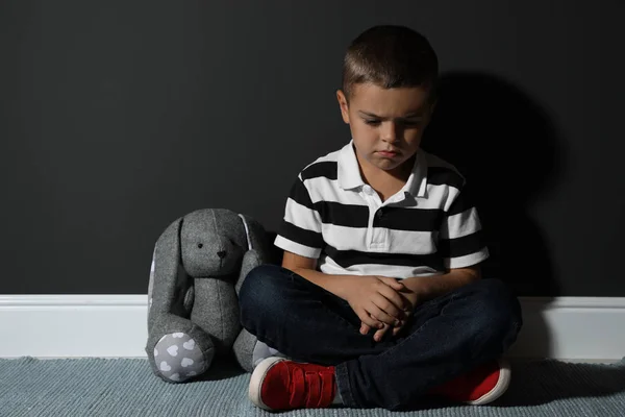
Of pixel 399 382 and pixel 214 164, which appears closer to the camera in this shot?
pixel 399 382

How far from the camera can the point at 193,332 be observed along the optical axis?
4.51 ft

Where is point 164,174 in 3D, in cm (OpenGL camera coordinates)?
(-32, 7, -156)

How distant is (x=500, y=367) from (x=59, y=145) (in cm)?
100

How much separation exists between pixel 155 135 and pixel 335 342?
0.60 metres

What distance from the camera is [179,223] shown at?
1468mm

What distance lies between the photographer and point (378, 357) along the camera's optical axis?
1257mm

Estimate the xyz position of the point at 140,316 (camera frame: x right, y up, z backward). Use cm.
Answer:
(-37, -23, -157)

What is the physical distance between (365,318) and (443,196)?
29 centimetres

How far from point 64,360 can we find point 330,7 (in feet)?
3.03

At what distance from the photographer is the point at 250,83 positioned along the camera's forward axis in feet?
5.03

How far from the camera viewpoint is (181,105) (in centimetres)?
154

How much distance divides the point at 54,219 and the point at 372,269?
2.30 feet

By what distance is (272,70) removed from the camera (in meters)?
1.53

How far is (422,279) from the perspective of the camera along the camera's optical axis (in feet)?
4.38

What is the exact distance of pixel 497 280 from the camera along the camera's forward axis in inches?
50.1

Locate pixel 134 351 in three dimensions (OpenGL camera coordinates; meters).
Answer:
(-0.38, -0.31, -1.57)

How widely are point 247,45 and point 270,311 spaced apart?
1.89 ft

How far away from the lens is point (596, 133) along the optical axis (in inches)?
60.2

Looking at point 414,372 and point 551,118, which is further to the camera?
point 551,118

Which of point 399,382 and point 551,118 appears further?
point 551,118
